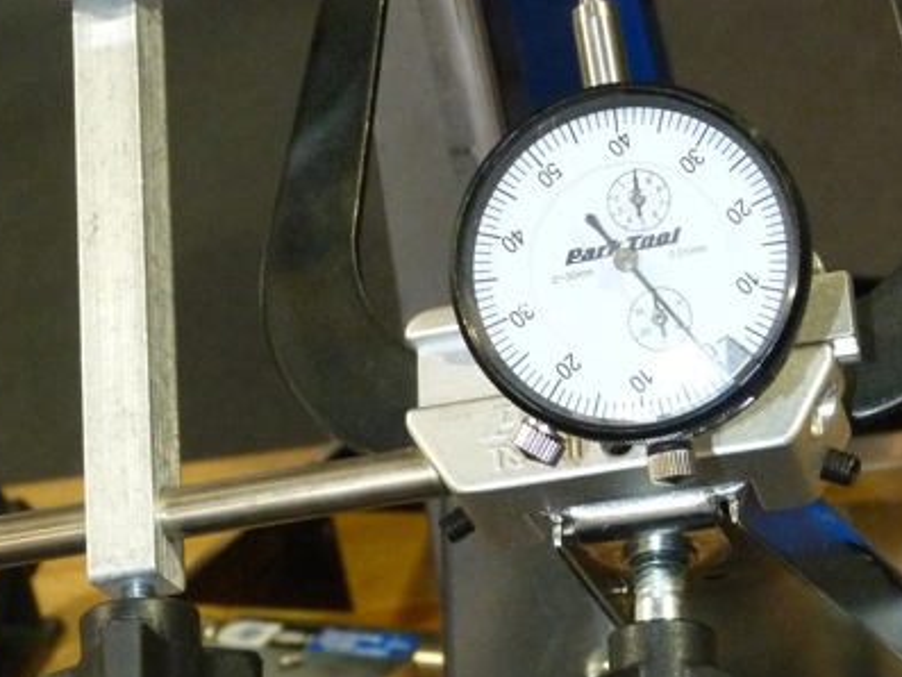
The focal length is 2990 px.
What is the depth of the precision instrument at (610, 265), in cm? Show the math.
Opposite edges: (453, 265), (812, 265)
Physical size ≈ 6.1 cm
Size in the image = 812 − 453 = 359 px
Depth = focal length × physical size / size in the image = 2990 × 6.1 / 359 = 50.8 cm
